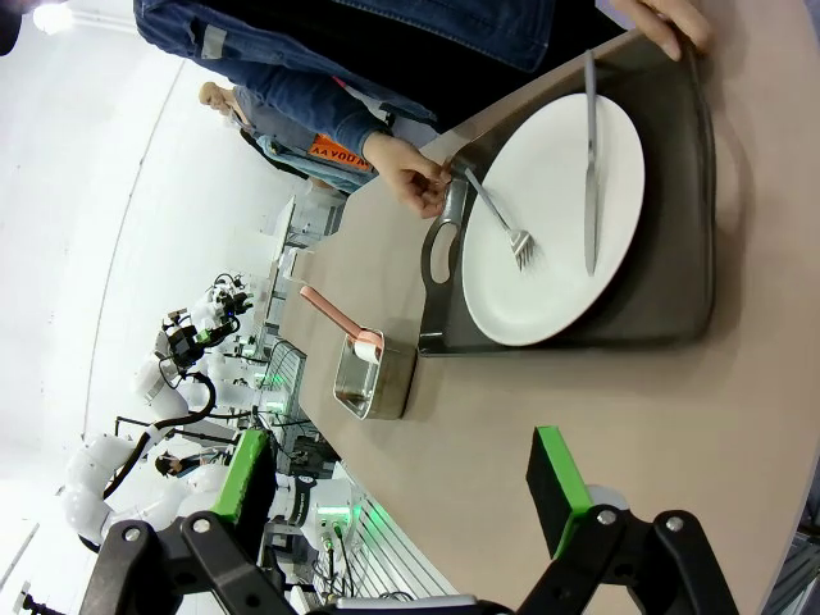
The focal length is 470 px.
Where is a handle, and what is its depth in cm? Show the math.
Location: (309, 291)
Endpoints: (303, 288), (359, 335)
Span in the image = √((359 − 303)² + (335 − 288)²) = 73 px
Real span ≈ 10.7 cm
Depth = focal length × real span / span in the image = 470 × 10.7 / 73 = 68.9 cm
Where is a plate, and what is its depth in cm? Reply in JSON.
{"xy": [536, 178], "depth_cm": 46.2}
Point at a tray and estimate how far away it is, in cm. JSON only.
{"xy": [659, 297], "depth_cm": 30.6}
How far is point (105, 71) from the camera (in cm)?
362.5
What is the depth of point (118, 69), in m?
3.691
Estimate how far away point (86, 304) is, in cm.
385.0
